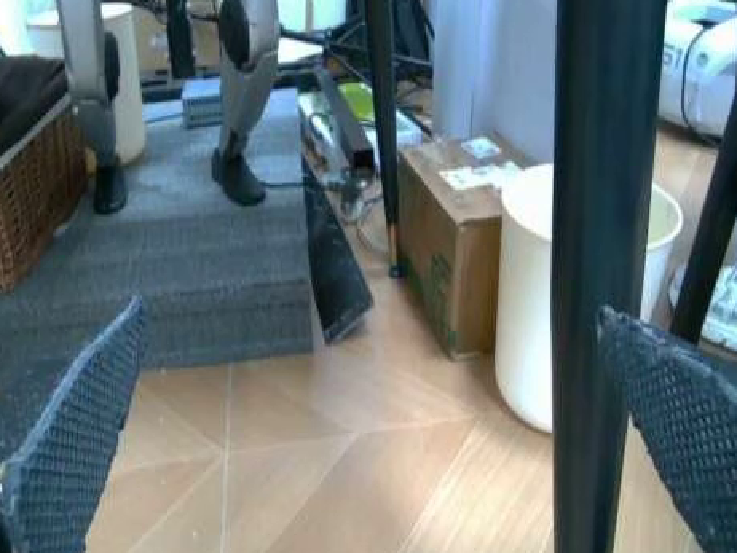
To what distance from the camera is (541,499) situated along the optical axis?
73.5cm

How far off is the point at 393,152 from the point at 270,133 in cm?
55.3

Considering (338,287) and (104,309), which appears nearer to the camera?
(104,309)

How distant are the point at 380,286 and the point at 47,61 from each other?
2.815 ft

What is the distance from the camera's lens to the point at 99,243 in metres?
1.02

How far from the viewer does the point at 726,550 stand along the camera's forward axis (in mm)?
100

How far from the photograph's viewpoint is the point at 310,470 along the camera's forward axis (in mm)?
765

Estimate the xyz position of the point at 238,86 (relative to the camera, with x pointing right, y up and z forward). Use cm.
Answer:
(-25.3, 27.6, 99.9)

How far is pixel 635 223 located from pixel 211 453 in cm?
66.6

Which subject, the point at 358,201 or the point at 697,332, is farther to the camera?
the point at 358,201

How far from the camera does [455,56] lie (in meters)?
1.31

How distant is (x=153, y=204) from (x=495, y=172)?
0.73m

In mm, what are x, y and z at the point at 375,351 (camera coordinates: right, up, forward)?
(11, -104, 962)

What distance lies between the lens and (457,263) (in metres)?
0.88

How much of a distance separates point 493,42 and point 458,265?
0.45 m

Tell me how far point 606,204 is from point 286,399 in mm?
666

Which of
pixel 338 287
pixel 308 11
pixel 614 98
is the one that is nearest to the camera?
pixel 614 98

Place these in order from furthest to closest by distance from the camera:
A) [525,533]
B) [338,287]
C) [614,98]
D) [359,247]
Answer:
[359,247]
[338,287]
[525,533]
[614,98]

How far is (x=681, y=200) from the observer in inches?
55.71

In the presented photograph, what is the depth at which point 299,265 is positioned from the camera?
3.146 ft

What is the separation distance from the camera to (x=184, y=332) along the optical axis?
91.5 centimetres

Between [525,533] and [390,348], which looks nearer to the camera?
[525,533]

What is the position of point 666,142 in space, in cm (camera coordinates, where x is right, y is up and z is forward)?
(89.8, 30.3, 168.4)
